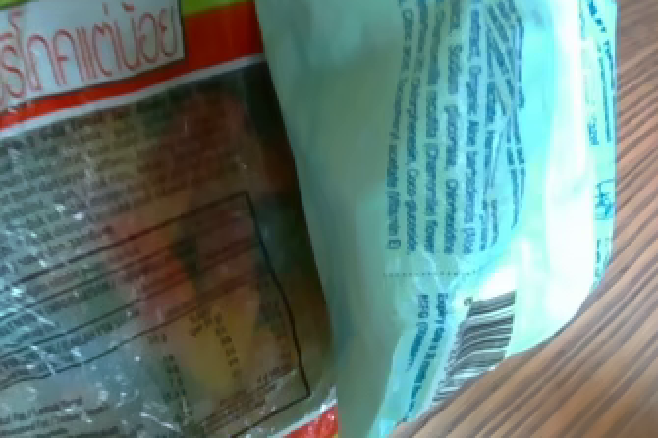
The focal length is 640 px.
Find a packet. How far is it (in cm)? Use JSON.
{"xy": [440, 55], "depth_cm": 8.0}
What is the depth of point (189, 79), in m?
0.100
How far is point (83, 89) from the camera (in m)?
0.090
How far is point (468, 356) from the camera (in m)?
0.101
